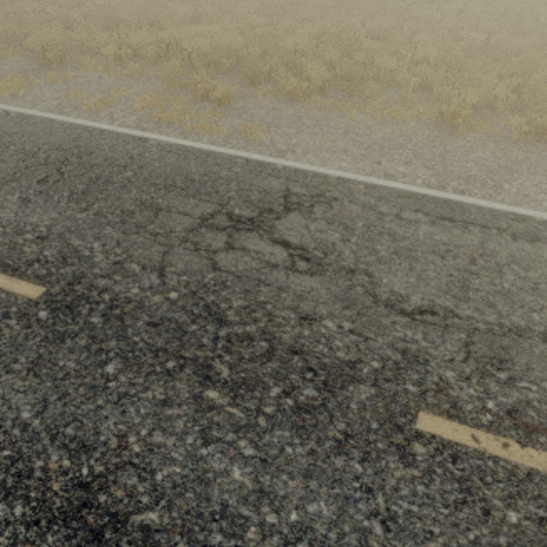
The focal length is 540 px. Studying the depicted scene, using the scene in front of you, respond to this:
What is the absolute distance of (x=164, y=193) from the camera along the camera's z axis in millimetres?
7354

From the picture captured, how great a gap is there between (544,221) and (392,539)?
457cm

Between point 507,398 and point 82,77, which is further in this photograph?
point 82,77

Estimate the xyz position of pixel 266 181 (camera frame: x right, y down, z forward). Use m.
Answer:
(-0.09, -1.34, 7.55)

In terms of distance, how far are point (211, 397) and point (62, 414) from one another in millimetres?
1291

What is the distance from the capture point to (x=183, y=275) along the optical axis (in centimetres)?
608

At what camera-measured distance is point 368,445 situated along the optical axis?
178 inches

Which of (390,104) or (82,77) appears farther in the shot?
(82,77)

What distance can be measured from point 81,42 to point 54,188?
6.41 metres

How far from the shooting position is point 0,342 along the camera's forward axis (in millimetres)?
5485

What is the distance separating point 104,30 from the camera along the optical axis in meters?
12.7

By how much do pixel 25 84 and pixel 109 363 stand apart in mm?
8092

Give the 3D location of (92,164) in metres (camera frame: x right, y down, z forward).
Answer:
(-2.69, -1.66, 7.98)

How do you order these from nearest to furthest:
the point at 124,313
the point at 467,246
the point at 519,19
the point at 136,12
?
1. the point at 124,313
2. the point at 467,246
3. the point at 519,19
4. the point at 136,12

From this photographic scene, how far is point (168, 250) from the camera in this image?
21.1ft

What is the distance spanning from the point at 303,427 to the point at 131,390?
1596 mm

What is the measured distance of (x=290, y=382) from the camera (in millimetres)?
4984

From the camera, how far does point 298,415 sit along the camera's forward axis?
474 cm

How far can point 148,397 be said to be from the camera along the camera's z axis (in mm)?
4944

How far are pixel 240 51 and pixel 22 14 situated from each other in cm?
673

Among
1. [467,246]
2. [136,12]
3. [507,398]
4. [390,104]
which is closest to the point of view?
[507,398]

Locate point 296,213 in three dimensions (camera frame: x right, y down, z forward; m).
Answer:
(0.31, -0.81, 6.93)

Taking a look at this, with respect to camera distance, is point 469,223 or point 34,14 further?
point 34,14
